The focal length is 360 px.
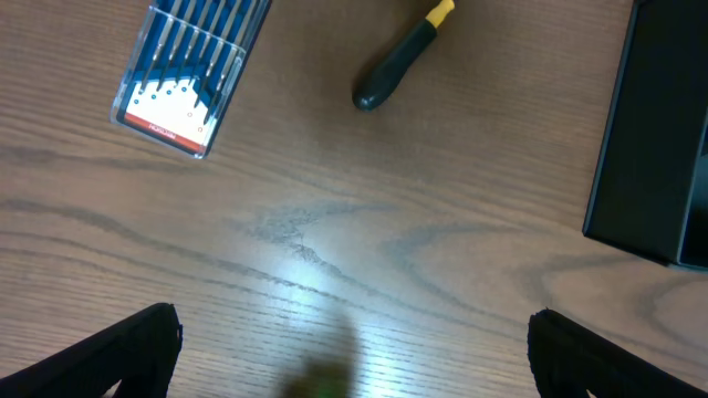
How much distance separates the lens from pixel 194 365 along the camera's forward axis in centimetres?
29.1

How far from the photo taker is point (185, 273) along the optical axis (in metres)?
0.282

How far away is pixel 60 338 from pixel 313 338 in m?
0.204

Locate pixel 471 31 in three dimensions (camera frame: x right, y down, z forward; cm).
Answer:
(8.6, -12.5, 26.6)

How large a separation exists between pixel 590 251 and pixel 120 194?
1.220 feet

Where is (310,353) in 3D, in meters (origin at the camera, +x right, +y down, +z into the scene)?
(-0.038, 0.125, 0.291)

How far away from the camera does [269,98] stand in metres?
0.268

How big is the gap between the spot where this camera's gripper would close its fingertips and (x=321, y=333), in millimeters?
210

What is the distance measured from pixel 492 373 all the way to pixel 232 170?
0.266 metres

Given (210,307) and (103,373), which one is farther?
(210,307)

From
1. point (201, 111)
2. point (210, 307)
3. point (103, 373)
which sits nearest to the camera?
point (103, 373)

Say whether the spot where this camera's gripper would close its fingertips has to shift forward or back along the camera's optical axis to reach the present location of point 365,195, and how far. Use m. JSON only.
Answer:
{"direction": "forward", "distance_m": 0.182}

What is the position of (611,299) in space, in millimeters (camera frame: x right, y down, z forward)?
(208, 81, 290)

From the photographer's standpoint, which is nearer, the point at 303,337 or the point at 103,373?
the point at 103,373

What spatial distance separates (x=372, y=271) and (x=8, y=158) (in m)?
0.290

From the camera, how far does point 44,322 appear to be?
0.933 feet

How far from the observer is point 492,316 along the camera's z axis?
290 mm

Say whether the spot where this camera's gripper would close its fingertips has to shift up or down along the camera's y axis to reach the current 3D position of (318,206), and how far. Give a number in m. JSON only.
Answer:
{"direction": "up", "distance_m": 0.029}

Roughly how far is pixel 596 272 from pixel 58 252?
0.428m

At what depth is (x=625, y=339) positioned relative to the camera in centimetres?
29.4

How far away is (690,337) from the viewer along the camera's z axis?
0.968 ft

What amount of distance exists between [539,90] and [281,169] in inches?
8.07

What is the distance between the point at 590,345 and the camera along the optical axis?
2.87 inches

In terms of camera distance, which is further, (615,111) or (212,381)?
(212,381)

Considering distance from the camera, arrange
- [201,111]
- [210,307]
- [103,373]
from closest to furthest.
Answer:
[103,373] → [201,111] → [210,307]

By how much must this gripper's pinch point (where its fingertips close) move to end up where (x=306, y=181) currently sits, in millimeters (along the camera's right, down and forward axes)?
(-37, -47, 180)

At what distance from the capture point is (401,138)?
27.3 centimetres
